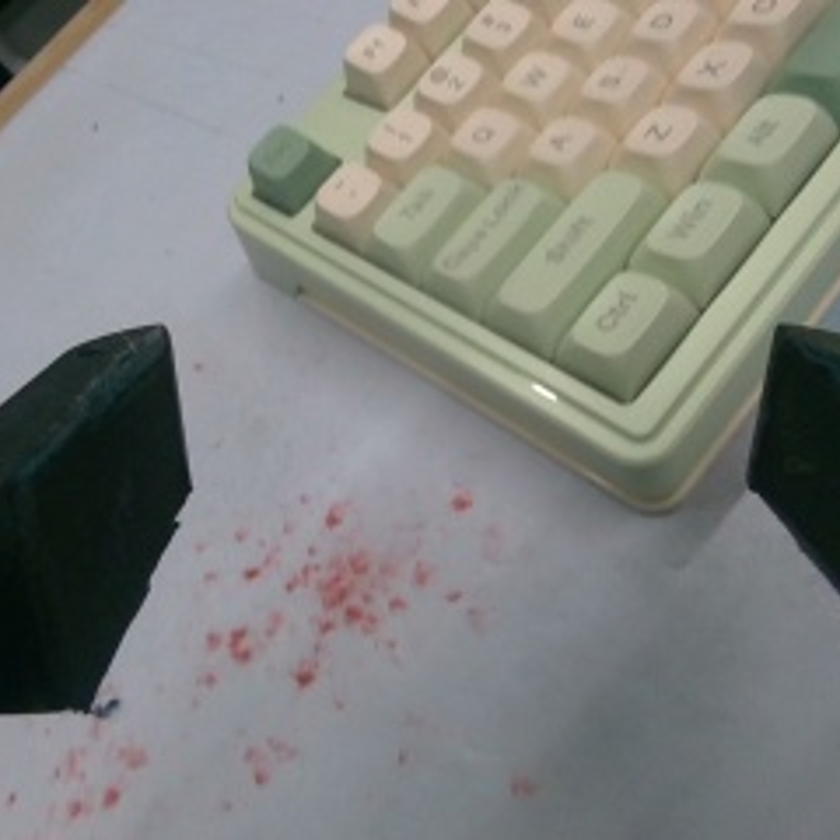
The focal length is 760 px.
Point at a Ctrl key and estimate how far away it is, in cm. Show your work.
Position in the image: (628, 330)
Opposite edges: (588, 382), (663, 286)
Apparent size = √((663 − 588)² + (382 − 286)²) = 122 px
Real size ≈ 2.2 cm
Distance from the camera = focal length × real size ÷ apparent size = 760 × 2.2 ÷ 122 = 13.7 cm
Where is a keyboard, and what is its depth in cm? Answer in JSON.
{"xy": [582, 183], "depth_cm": 16.2}
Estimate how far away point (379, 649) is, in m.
0.16
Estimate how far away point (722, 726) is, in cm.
12.7
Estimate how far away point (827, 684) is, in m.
0.12
